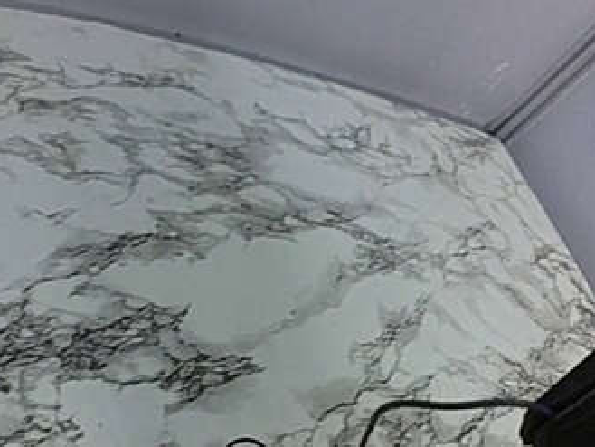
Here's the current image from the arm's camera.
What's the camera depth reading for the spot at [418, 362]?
0.442 m

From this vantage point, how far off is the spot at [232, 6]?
0.565 m

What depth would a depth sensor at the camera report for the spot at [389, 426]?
0.385 m

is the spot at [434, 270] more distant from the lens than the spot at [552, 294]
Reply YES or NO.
NO

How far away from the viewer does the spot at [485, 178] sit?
0.736 m

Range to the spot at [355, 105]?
0.649 m

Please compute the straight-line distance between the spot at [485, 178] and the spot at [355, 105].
0.204 m

